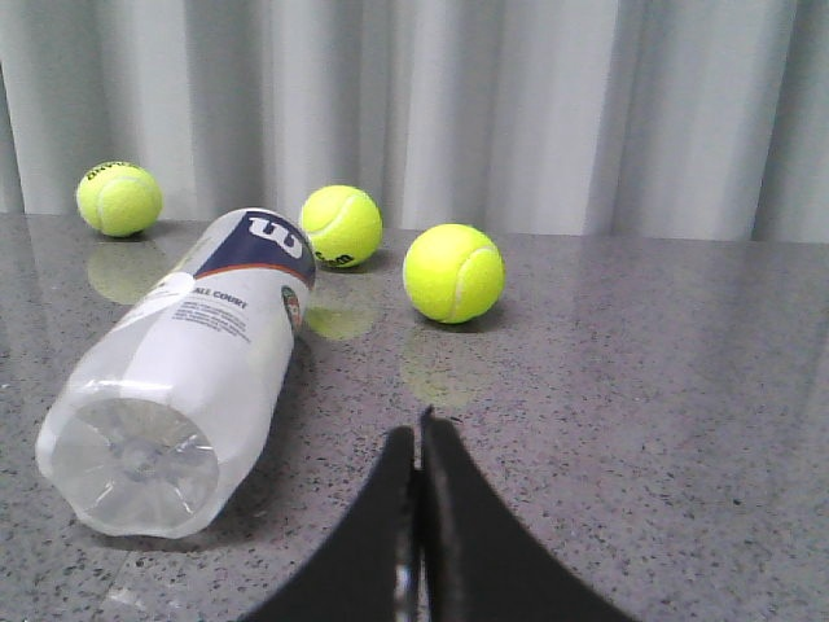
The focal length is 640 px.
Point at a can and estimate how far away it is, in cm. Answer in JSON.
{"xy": [194, 371], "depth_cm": 22.7}
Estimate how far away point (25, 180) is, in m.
0.633
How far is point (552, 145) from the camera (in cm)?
64.0
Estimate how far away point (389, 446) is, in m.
0.103
